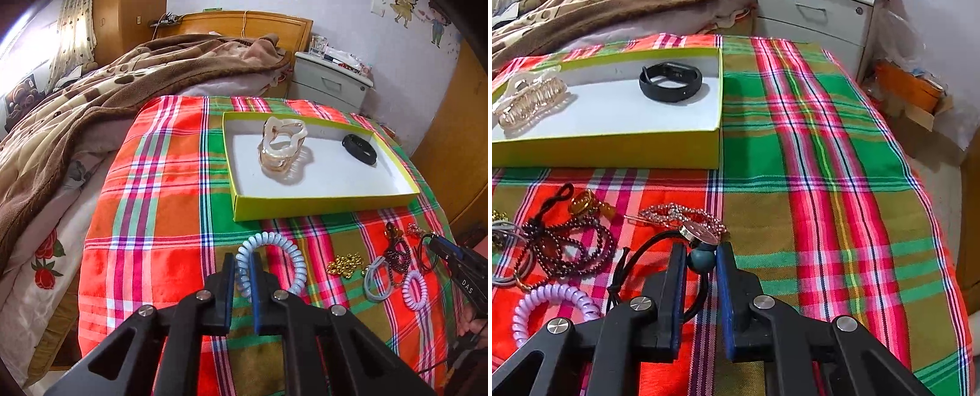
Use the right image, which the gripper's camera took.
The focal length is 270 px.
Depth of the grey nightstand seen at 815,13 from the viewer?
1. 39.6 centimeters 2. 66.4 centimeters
2
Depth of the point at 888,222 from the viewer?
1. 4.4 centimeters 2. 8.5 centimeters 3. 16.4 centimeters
3
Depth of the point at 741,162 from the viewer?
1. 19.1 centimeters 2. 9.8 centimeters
1
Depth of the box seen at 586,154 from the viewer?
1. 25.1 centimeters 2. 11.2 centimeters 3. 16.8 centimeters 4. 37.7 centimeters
3
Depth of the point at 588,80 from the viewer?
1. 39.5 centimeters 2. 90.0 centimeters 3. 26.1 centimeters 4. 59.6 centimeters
3
